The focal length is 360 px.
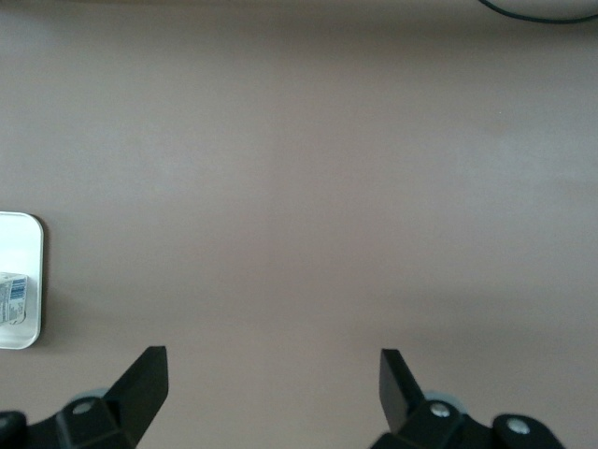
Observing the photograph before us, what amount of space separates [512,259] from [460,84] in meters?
0.29

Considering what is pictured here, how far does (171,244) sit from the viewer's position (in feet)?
1.89

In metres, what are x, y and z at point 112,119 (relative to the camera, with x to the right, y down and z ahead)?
(-0.298, -0.168, 0.566)

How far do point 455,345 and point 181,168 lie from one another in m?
0.52

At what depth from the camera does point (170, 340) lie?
584mm

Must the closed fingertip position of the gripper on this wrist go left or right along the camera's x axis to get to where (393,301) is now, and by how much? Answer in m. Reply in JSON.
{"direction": "right", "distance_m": 0.158}

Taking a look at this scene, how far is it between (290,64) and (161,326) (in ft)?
1.52

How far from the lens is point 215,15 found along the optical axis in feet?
1.82

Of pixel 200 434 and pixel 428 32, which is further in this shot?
pixel 200 434

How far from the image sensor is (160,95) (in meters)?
0.56

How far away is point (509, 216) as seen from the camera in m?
0.56

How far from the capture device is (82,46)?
0.56m

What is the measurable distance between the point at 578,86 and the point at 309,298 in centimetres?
53.1

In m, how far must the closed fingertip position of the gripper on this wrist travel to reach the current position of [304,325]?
0.43

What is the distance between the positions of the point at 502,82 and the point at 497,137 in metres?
0.08

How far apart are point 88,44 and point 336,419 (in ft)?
2.35

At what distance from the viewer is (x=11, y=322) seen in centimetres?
56.0

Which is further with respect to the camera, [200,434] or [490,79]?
[200,434]

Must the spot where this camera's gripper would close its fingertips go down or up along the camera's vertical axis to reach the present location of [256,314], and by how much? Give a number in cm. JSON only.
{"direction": "down", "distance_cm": 8.2}

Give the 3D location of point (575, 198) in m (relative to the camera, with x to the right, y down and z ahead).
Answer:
(0.430, -0.043, 0.562)

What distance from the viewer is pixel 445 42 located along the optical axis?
55.2 cm

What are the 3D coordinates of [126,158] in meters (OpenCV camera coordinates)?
(-0.276, -0.107, 0.569)

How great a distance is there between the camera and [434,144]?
22.07 inches

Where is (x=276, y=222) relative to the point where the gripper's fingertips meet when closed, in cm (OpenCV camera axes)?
(-2.9, -6.6, 40.7)
